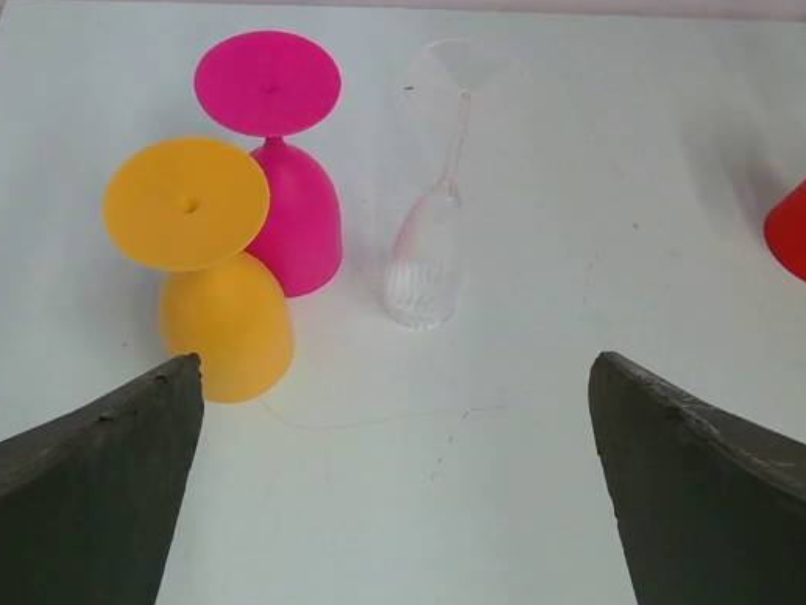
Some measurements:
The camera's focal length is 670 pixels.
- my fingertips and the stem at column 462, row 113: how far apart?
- About 19.6 centimetres
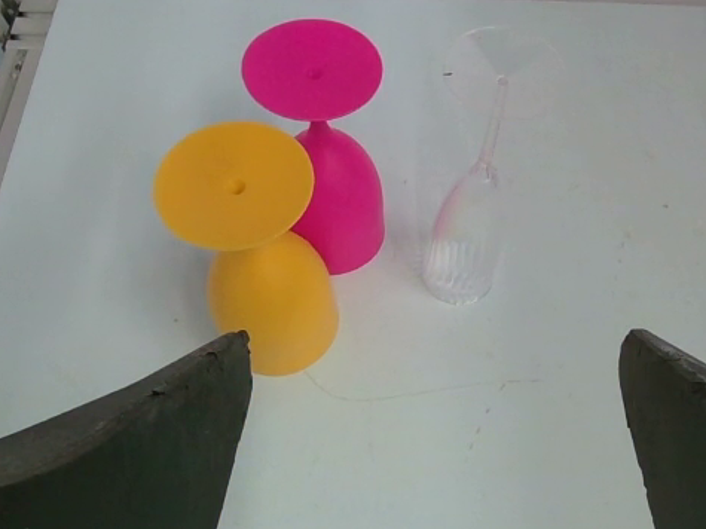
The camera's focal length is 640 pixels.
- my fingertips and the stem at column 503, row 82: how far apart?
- About 19.3 centimetres
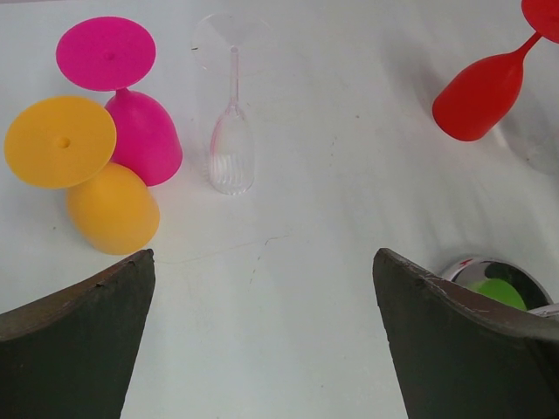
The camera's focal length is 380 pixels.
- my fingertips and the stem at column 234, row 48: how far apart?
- About 17.8 centimetres
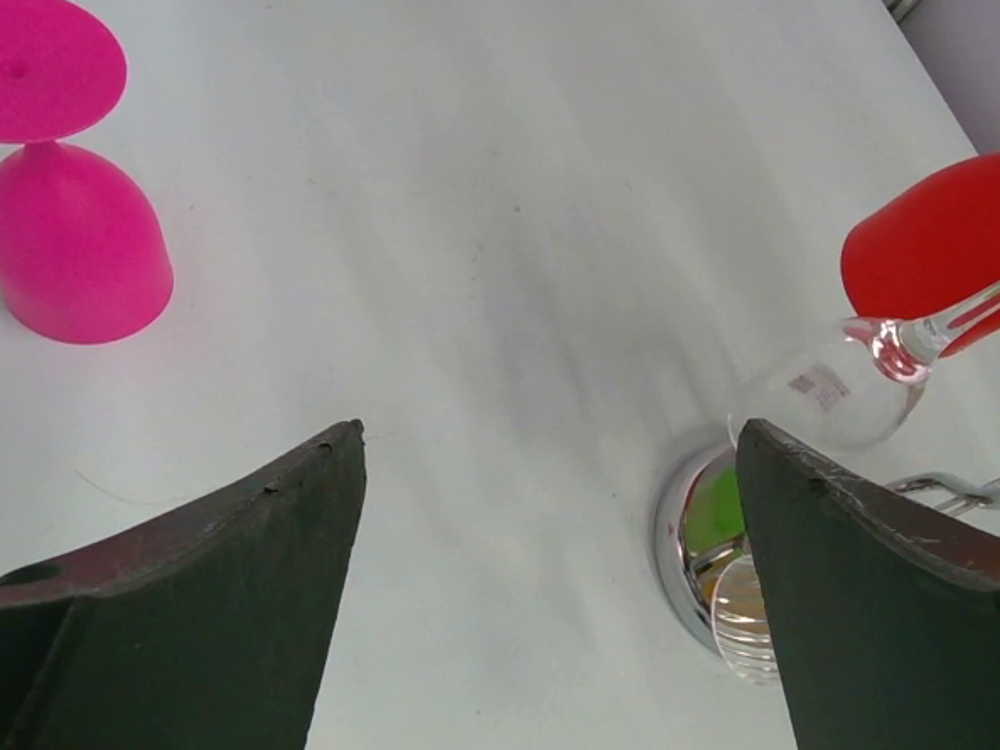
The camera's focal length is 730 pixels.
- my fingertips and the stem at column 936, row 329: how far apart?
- About 24.7 centimetres
